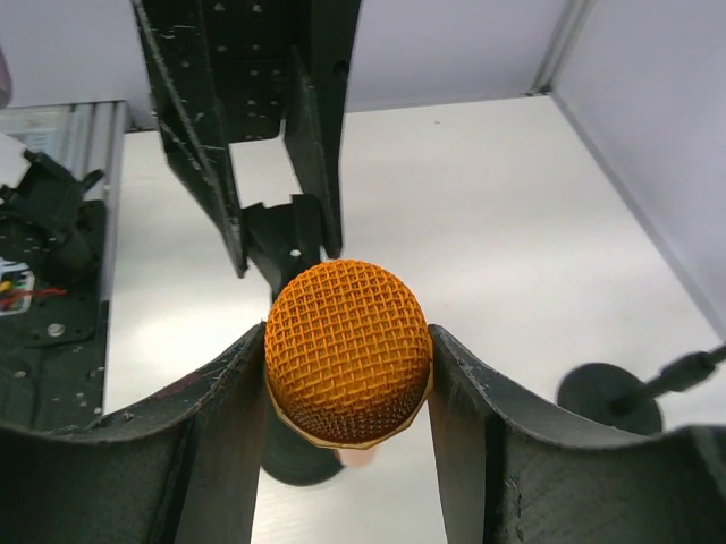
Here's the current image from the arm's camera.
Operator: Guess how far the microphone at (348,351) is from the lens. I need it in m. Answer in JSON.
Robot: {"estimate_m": 0.102}
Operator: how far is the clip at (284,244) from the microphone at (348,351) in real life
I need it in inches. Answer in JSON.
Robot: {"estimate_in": 3.7}
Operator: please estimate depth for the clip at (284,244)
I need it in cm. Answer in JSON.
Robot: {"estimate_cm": 18.6}
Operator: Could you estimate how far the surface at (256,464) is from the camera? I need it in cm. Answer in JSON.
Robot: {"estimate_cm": 11.6}
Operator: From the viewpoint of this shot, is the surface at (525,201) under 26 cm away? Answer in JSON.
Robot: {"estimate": false}
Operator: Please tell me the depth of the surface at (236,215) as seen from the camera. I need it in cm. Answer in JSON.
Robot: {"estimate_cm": 18.3}
